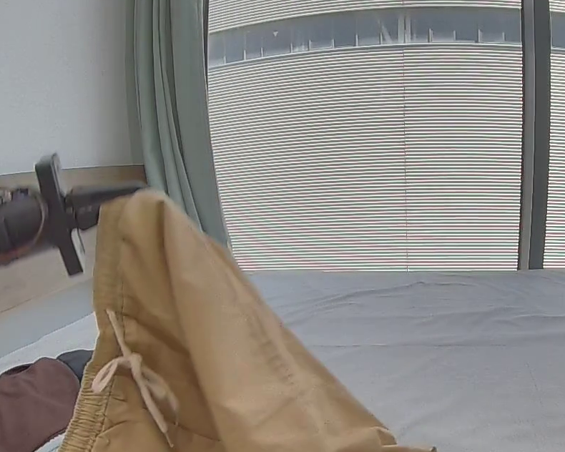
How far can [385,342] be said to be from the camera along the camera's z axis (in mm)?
770

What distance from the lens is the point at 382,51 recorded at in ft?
4.708

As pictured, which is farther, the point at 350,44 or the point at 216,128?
the point at 216,128

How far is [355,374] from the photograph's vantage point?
0.655 m

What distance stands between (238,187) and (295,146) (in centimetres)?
30.1

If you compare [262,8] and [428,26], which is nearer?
[428,26]

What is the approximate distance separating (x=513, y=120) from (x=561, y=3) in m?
0.527

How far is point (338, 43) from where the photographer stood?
1489 millimetres

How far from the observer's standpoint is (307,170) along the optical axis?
5.176 ft

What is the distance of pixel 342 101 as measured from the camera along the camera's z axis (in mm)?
1504

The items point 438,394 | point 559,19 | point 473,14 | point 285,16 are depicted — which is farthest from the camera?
point 285,16

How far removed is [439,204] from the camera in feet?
4.669

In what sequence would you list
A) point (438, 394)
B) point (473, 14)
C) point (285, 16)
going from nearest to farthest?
point (438, 394), point (473, 14), point (285, 16)

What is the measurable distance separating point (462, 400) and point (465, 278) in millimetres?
767

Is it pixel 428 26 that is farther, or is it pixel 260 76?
pixel 260 76

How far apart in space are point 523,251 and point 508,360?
872 millimetres

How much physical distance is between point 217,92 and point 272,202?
0.537 metres

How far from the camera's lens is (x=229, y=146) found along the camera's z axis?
1669mm

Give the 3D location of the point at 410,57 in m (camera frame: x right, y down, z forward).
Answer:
(0.466, -0.694, 1.402)

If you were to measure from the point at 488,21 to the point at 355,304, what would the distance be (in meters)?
1.251

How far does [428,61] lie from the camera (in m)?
1.381

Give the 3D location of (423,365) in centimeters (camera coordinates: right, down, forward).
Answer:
(25.9, 26.5, 63.9)

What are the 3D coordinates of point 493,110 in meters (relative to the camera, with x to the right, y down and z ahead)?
(0.801, -0.499, 1.316)
